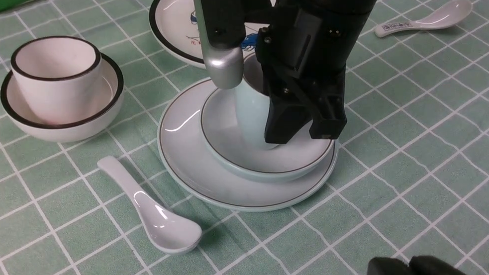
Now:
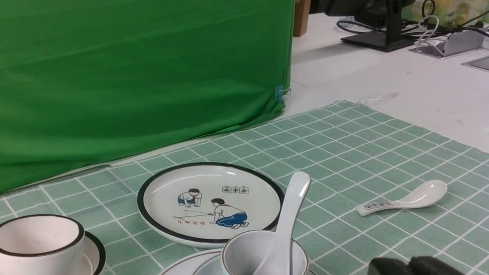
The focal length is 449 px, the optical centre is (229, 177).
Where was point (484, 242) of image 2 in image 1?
out of view
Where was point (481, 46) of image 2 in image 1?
out of view
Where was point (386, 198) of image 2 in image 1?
[407, 18]
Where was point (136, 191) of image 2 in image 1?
[147, 6]
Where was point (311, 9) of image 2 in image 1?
out of view
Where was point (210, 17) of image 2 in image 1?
out of view
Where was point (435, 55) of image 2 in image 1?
out of view
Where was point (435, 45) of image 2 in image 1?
out of view
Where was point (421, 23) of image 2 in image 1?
out of view
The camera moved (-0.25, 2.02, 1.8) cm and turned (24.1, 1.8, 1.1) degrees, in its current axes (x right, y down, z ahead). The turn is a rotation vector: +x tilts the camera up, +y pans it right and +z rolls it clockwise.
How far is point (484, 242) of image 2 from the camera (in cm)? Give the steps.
Match in image 1: out of view, so can't triangulate
Depth ≈ 56.1 cm
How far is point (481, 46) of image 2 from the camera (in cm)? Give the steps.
Match in image 1: out of view, so can't triangulate
Depth ≈ 148.3 cm
